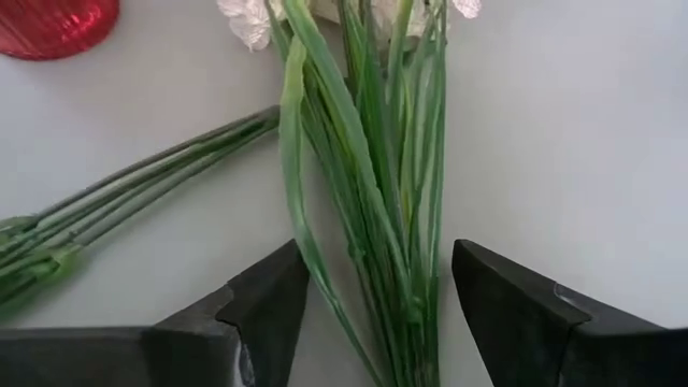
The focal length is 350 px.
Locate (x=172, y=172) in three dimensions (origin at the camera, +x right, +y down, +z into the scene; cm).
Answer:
(-5.6, -0.8, 11.1)

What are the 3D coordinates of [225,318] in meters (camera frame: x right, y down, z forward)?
(-0.021, 0.021, 0.061)

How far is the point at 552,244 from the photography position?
11.0 cm

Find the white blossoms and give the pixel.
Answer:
(247, 16)

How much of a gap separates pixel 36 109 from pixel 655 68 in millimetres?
229

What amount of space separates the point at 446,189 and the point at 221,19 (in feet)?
0.35

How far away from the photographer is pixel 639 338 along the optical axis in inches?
1.80

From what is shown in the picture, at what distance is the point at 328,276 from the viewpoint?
0.349ft

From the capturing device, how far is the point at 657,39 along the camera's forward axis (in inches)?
5.61

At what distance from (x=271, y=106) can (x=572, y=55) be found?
120 mm

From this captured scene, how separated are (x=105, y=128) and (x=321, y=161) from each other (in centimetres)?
7.3

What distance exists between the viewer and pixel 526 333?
69mm

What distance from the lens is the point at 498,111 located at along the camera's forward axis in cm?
12.7

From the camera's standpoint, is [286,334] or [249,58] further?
[249,58]

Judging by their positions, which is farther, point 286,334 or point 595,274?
point 595,274

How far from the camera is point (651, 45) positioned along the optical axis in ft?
0.46

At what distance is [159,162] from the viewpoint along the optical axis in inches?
4.40

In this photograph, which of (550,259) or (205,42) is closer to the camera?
(550,259)
